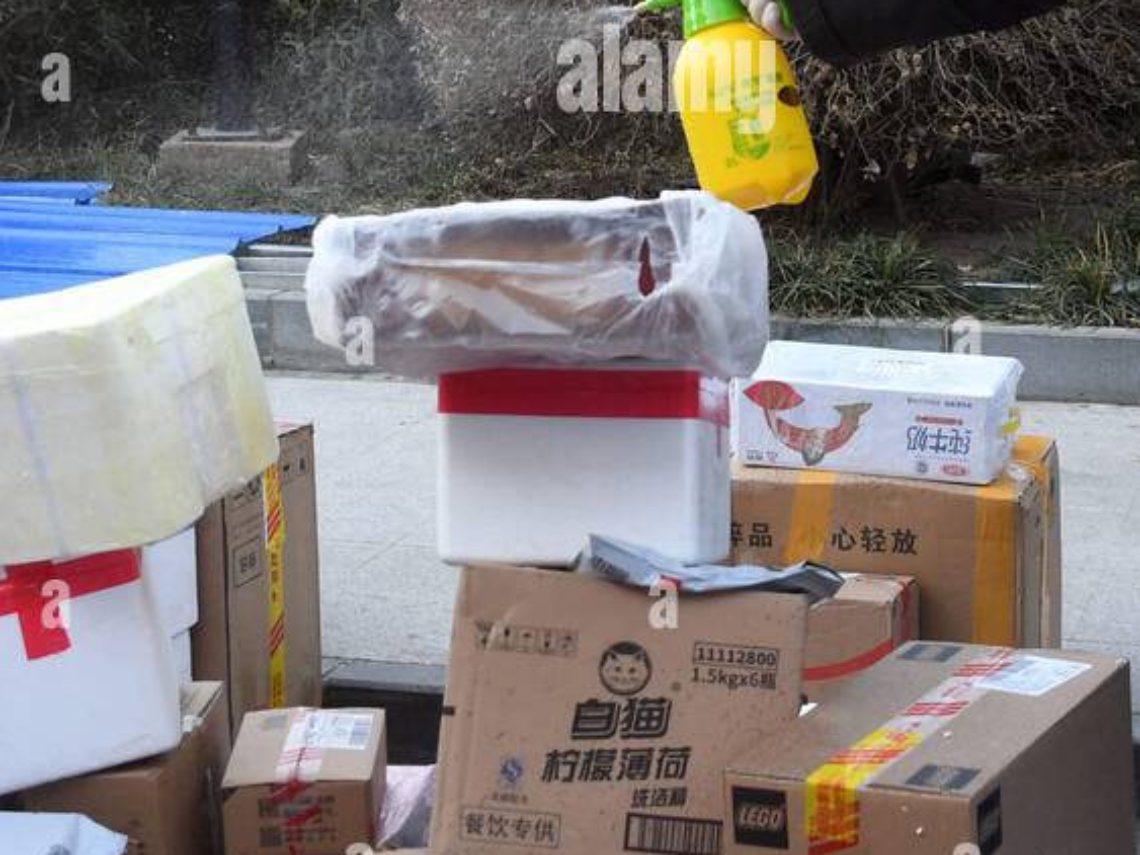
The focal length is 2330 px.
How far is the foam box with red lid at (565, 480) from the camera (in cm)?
313.1
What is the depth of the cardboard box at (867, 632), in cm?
336.7
